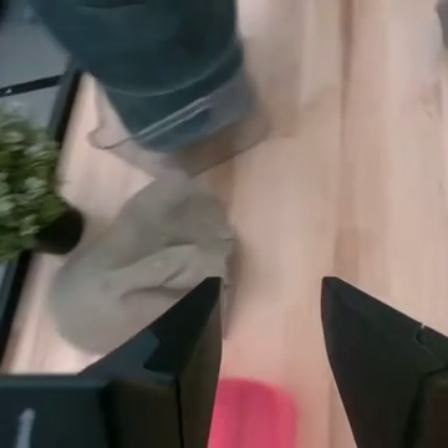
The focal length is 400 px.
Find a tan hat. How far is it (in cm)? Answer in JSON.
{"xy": [163, 248], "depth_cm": 39.1}
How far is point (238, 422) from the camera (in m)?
0.343
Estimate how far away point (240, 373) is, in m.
0.362
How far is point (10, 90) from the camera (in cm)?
248.1
